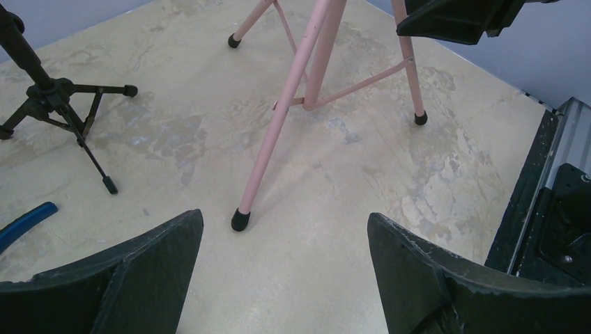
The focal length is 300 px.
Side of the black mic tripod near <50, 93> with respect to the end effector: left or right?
Left.

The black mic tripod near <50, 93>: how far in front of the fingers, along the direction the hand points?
0.184 m.

